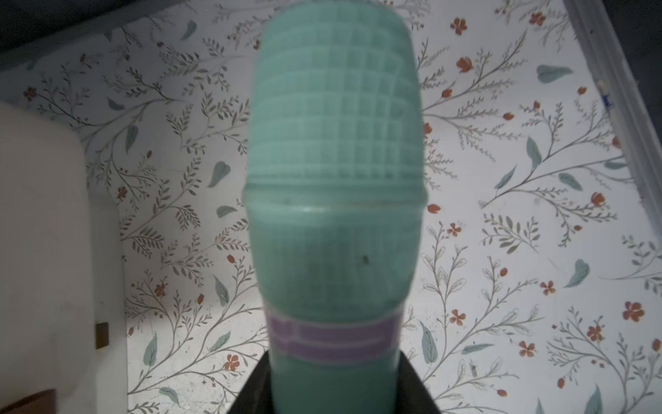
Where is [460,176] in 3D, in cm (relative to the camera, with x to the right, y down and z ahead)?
(12.8, -2.8, 26.9)

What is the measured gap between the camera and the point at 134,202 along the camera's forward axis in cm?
31.6

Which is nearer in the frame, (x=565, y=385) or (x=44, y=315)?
(x=44, y=315)

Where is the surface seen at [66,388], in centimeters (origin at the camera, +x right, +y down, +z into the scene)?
(-12.3, 7.9, 13.1)

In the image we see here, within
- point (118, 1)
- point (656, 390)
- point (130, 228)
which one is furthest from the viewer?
point (118, 1)

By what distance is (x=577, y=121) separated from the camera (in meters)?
0.26

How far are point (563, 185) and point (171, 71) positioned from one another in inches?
17.05

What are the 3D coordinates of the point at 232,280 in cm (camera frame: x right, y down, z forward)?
(-10.3, 7.1, 29.1)

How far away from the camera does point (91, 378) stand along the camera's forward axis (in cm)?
14.5

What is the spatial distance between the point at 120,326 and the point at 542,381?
16.41 inches

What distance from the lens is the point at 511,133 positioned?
10.44 inches

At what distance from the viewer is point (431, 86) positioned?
0.28m

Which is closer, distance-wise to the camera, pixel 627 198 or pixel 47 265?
pixel 47 265

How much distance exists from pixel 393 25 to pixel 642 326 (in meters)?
0.34

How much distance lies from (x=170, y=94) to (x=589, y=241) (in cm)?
45.7

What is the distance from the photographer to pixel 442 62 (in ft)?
0.93

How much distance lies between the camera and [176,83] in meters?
0.33

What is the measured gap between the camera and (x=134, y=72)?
0.34 m

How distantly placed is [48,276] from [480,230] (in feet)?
1.00

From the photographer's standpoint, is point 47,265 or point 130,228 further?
point 130,228

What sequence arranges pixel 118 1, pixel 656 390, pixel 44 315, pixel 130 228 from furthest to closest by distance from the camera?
1. pixel 118 1
2. pixel 130 228
3. pixel 656 390
4. pixel 44 315

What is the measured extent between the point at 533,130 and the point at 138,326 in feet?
1.46

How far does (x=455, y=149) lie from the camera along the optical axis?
0.27 m
